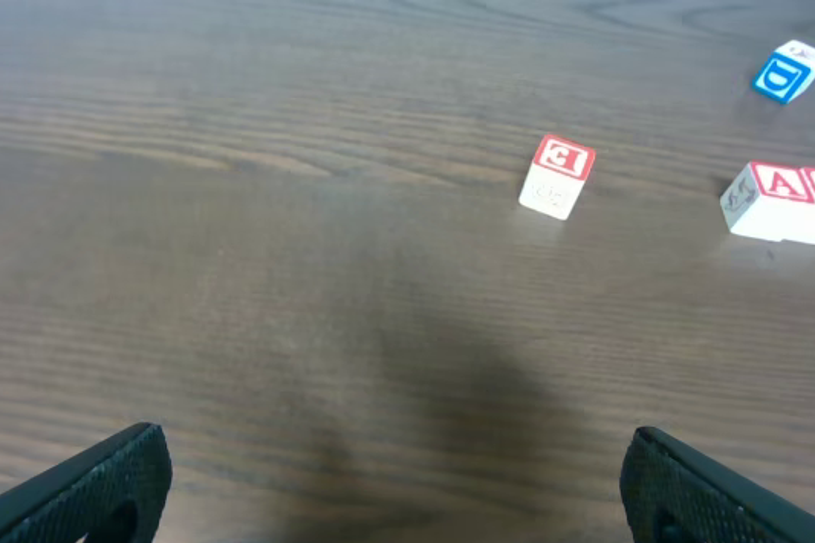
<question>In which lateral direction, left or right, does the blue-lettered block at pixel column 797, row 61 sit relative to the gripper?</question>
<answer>right</answer>
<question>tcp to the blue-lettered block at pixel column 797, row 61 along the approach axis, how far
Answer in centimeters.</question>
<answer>32</answer>
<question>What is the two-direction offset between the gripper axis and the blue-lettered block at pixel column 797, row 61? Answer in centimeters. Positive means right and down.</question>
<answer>(+29, -5)</answer>
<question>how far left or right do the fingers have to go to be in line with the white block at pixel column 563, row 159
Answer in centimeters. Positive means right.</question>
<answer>+9</answer>
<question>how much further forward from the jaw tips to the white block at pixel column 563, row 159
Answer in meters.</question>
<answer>0.20</answer>
